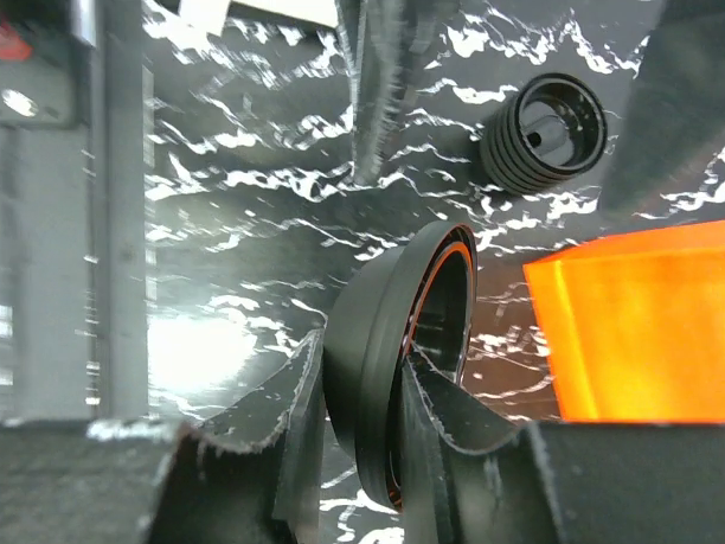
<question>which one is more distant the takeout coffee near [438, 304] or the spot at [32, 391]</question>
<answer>the spot at [32, 391]</answer>
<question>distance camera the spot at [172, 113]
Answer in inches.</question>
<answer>15.4 in</answer>
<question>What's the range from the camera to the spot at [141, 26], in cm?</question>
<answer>39.0 cm</answer>
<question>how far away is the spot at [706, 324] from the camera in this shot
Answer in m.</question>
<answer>0.273 m</answer>
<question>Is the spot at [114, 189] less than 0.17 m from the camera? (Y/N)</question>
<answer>N</answer>
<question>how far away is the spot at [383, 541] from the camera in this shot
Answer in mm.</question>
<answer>413 mm</answer>
